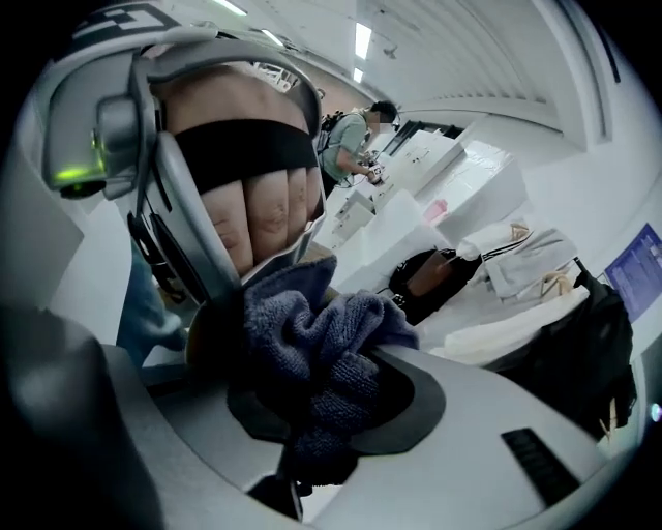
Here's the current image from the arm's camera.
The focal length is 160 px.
Which is farther from the spot the photo was taken from, the surface at (395, 215) or the surface at (442, 328)? Answer in a sentence.
The surface at (395, 215) is farther.

Which is more close to camera, the surface at (401, 293) or the surface at (418, 131)? Tell me briefly.
Should be the surface at (401, 293).

Can you tell how far the surface at (418, 198) is from the camera? Tell me briefly.
Around 113.4 cm.

Need depth of the surface at (451, 253) from the camera. Tell me briefly.
Looks like 77.3 cm.

what's the real distance the surface at (469, 321) to the surface at (395, 215)
Tell me briefly.
approx 84.8 cm

Measure the surface at (451, 253) to the surface at (442, 328), straight line. Tell me briefly.
Estimated: 50.1 cm.

